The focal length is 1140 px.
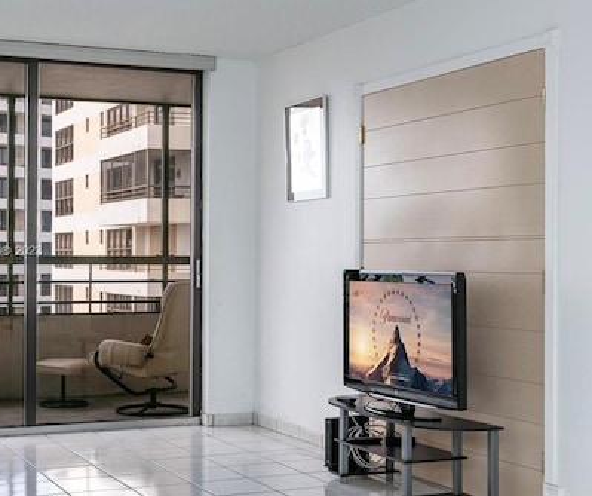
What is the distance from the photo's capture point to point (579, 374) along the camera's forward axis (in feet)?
15.3

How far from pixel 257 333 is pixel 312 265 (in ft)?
3.54

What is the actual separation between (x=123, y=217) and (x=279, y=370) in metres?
1.48

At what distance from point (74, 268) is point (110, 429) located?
1.11 m

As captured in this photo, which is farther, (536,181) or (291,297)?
(291,297)

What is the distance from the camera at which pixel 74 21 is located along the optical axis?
21.6 ft

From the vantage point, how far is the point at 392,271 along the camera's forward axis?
5628mm

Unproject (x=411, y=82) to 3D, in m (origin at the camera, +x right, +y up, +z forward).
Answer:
(0.60, 0.86, 5.93)

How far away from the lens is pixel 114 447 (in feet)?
22.8

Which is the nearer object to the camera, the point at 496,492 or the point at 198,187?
the point at 496,492

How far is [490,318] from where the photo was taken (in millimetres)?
5266

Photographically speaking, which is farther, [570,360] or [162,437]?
[162,437]

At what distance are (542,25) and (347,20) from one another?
175 centimetres

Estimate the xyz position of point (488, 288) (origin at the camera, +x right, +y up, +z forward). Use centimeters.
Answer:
(90, -19, 528)

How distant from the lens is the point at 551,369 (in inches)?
190

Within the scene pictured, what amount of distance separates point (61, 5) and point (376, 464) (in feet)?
9.75

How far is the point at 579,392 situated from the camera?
184 inches

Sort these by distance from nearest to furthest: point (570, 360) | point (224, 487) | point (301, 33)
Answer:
point (570, 360) → point (224, 487) → point (301, 33)

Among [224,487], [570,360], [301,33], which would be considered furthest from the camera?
[301,33]

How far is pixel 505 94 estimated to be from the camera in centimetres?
515

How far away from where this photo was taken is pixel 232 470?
20.3ft

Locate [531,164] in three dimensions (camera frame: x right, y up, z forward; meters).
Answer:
(1.03, 0.37, 4.97)

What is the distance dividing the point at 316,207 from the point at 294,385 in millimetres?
1177
